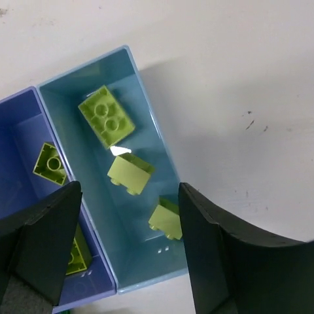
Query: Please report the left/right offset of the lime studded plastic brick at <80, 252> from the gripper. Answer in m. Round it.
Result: left by 0.05
